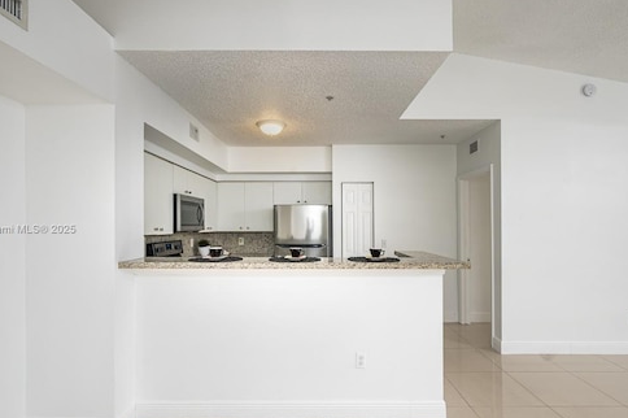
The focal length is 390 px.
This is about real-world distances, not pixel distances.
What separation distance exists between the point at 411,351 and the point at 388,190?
2889 millimetres

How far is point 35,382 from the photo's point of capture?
2.36 meters

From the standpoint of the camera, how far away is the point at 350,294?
259cm

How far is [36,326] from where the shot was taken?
2.37 meters

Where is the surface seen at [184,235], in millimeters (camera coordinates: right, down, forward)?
(-1713, 365, 5194)

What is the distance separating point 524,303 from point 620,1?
2645 mm

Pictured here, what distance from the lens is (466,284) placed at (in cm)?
501

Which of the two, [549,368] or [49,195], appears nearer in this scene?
[49,195]

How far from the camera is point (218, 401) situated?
2553mm

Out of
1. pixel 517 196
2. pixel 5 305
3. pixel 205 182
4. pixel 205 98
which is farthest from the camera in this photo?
pixel 205 182

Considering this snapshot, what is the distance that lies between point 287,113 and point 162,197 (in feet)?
4.69

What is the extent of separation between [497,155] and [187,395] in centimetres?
361

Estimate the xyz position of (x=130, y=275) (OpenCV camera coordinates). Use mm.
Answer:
(-1196, 442, 2543)

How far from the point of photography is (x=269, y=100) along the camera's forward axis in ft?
11.0

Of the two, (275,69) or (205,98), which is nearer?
(275,69)

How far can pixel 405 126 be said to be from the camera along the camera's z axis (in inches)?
167

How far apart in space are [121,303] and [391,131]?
10.7 ft

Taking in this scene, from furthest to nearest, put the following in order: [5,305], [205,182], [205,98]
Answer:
[205,182] > [205,98] > [5,305]

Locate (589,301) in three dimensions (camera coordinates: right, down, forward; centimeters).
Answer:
(280, 94, 380)

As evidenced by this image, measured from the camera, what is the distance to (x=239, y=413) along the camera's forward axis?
8.31 feet

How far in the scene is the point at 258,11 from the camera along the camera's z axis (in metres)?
2.38

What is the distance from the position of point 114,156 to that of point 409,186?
3702 millimetres

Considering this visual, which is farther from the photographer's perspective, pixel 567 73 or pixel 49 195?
pixel 567 73
